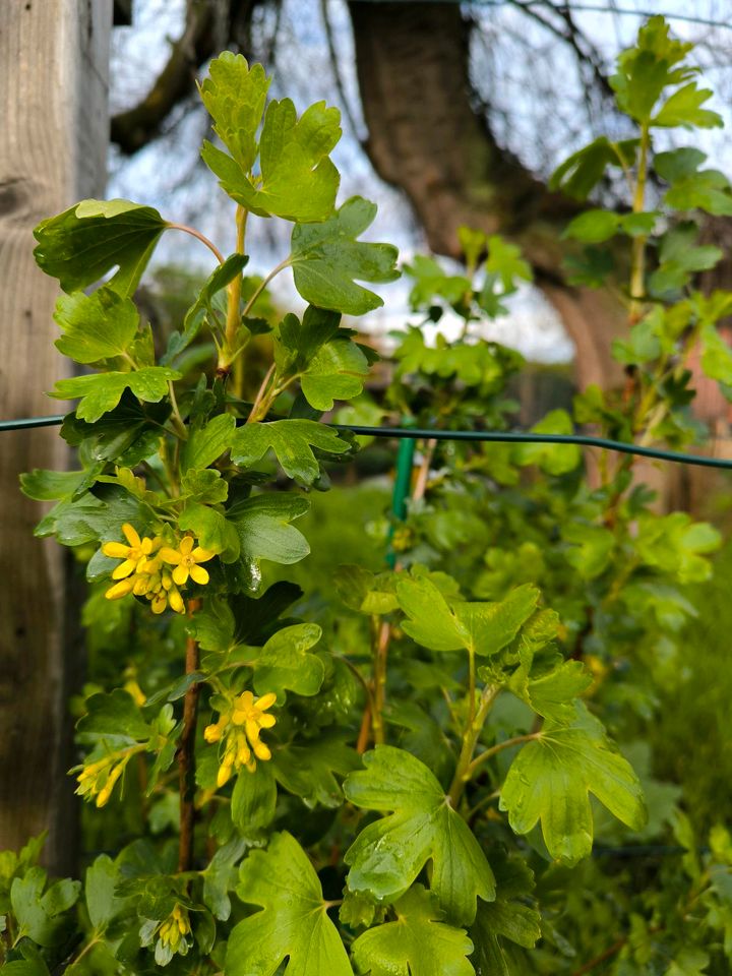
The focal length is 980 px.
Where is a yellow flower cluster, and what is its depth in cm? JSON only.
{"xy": [156, 568], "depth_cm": 32.7}
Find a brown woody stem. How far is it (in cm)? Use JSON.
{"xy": [188, 758], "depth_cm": 38.1}
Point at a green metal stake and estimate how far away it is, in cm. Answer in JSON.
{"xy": [401, 489], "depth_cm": 56.7}
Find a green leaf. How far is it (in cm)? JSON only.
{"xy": [413, 837], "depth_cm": 33.7}
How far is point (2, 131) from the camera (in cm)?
45.8
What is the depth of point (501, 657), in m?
0.352
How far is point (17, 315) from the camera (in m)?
0.468
